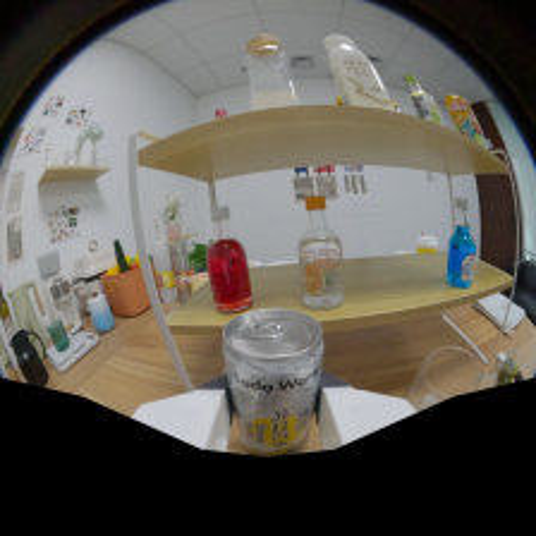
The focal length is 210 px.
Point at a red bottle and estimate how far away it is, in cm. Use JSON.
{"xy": [226, 257], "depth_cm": 18.0}
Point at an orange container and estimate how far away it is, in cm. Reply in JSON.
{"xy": [125, 293], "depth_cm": 54.0}
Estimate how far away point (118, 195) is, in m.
0.87
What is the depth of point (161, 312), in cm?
17.6
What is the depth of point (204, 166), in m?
0.22
